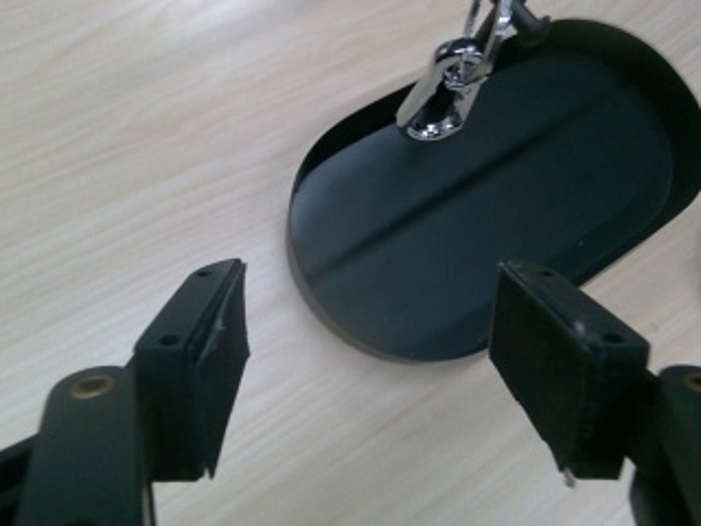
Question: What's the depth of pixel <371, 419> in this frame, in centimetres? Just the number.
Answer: 26.1

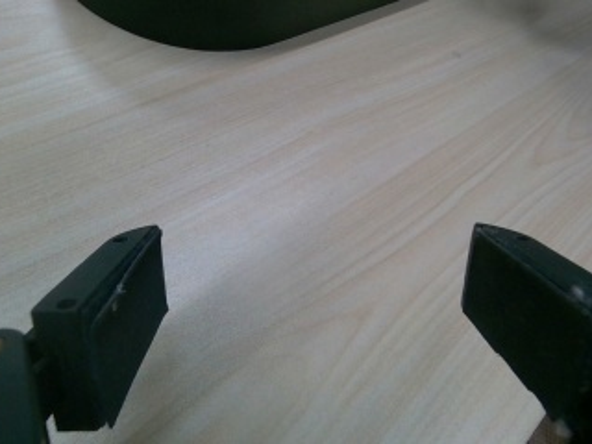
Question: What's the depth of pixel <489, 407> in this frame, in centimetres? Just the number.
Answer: 15.0

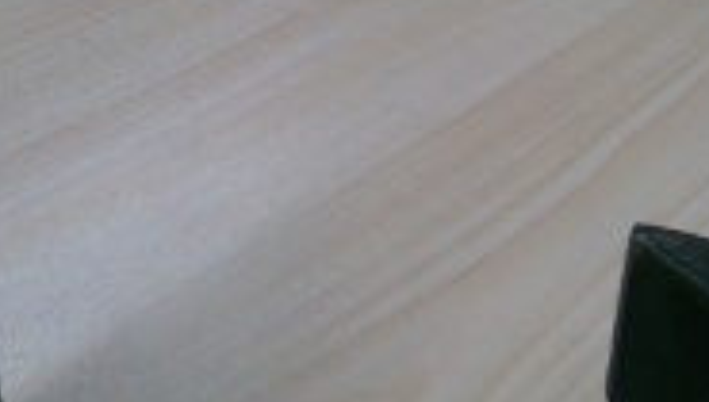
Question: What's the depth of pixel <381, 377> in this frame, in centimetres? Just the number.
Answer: 15.2

